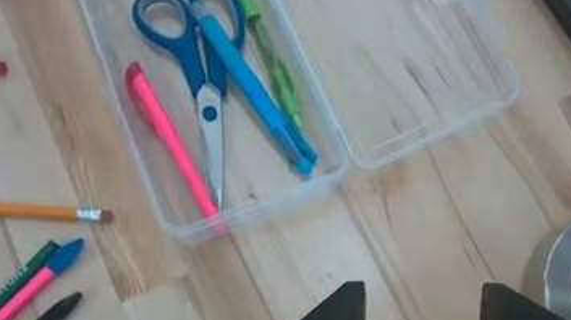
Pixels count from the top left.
What's the depth to point 151,294 (inches)?

13.5 inches

What's the depth to point 201,191 (inches)?

14.1 inches

what is distance of point 261,288 to the camera
[inches]

13.5 inches

Range to point 198,120 (inches)?

15.3 inches

